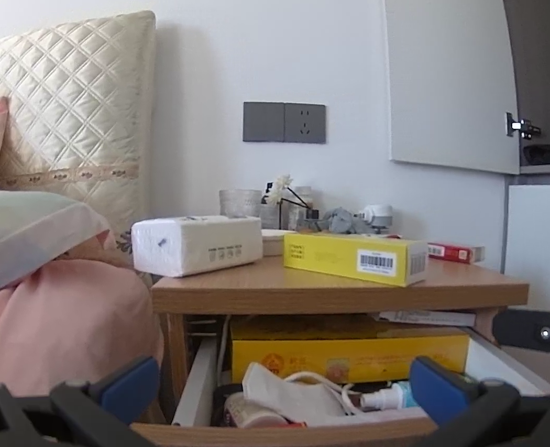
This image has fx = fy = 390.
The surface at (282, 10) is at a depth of 77.8cm.
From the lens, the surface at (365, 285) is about 35.7cm away.
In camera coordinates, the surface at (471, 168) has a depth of 81.2cm.
